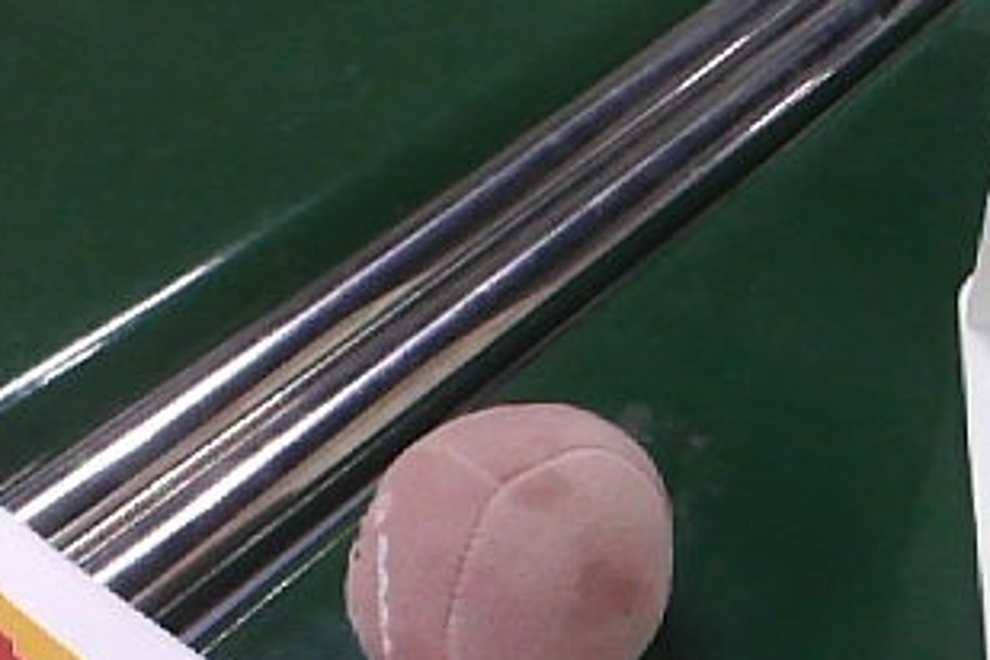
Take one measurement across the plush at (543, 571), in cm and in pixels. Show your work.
Real size ≈ 7.9 cm
Edge pixels: (347, 571), (671, 571)
Size in the image = 671 - 347 = 324 px
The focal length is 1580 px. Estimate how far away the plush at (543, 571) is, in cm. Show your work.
Depth = focal length · real size / size in the image = 1580 · 7.9 / 324 = 38.5 cm
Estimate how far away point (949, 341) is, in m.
0.508
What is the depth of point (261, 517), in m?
0.495
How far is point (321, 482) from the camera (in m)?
0.509
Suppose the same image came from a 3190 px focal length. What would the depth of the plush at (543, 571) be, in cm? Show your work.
Depth = focal length · real size / size in the image = 3190 · 7.9 / 324 = 77.8 cm
